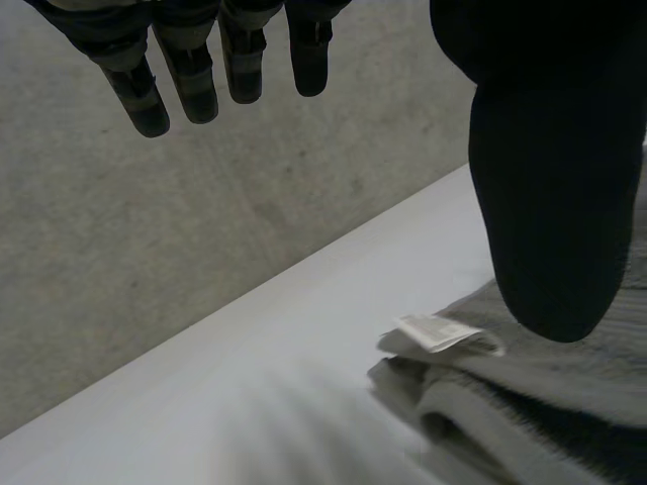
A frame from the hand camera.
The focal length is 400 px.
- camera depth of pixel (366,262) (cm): 58
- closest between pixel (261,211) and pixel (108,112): pixel (108,112)
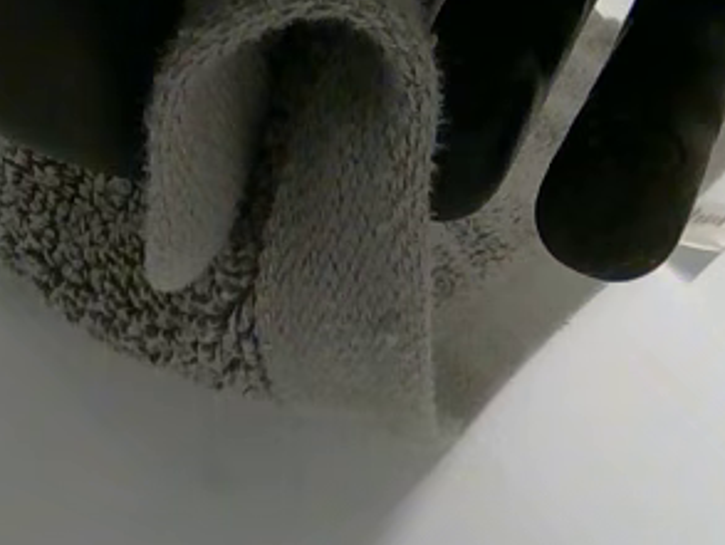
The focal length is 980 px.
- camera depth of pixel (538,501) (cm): 20
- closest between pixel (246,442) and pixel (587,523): pixel (246,442)
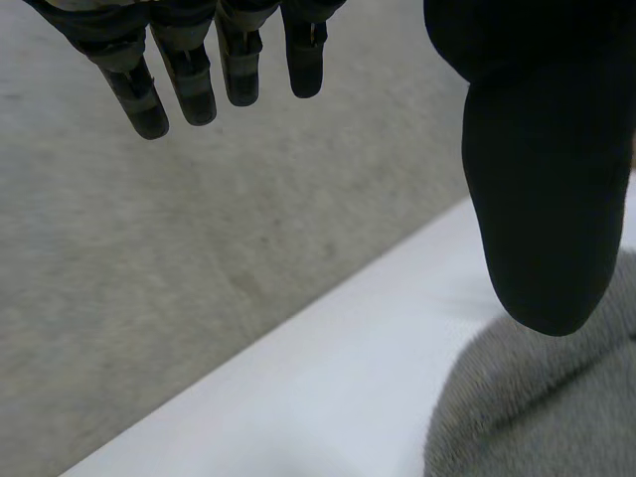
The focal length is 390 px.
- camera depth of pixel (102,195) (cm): 57
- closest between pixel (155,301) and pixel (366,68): pixel (155,301)
